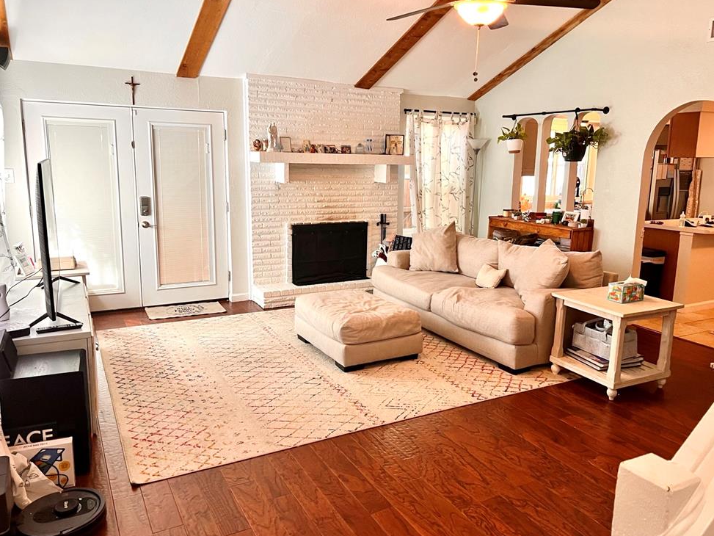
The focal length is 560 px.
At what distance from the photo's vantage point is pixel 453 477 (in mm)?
2802

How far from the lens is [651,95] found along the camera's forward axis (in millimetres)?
5261

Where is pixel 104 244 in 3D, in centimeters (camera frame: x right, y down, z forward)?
(-253, -23, 565)

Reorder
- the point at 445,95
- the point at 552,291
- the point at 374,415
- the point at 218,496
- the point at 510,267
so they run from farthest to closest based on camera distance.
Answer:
the point at 445,95
the point at 510,267
the point at 552,291
the point at 374,415
the point at 218,496

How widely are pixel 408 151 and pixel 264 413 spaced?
4.49 metres

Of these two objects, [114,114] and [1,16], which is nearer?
[1,16]

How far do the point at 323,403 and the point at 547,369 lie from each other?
69.9 inches

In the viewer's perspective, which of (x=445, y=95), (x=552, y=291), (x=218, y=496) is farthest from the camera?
(x=445, y=95)

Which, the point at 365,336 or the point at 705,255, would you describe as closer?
the point at 365,336

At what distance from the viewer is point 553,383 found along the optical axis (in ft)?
13.1

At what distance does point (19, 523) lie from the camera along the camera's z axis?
2.23m

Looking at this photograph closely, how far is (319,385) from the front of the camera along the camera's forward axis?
12.8 feet

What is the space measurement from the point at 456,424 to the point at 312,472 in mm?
986

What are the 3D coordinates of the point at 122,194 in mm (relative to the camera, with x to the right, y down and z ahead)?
(-2345, -729, 5621)

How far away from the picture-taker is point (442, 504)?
258cm

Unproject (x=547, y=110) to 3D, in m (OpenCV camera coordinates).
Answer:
(2.20, -1.81, 6.43)

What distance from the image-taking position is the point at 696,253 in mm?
5828

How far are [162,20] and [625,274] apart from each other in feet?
16.3

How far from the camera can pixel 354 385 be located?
3919 mm

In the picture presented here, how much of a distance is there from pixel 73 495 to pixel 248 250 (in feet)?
13.1

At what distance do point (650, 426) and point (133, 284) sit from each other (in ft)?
15.8

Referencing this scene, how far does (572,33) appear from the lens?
6007mm

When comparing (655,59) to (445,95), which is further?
(445,95)
